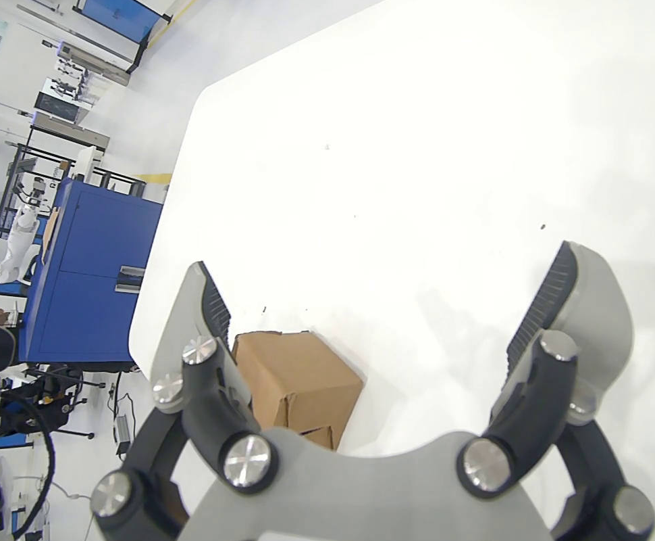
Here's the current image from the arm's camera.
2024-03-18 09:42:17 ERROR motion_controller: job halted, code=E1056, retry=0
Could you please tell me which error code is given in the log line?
E1056
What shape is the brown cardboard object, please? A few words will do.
Roughly a rectangular box
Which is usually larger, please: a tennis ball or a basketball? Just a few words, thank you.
A basketball
Calculate the distance from the spot at (560, 369) to the carton seen at (295, 373).
~212 millimeters
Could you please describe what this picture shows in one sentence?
A two-fingered gripper is held over a white table with a brown cardboard box on it, with a blue cabinet and other equipment on the floor beyond.
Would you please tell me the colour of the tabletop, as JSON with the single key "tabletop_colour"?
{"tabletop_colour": "white"}
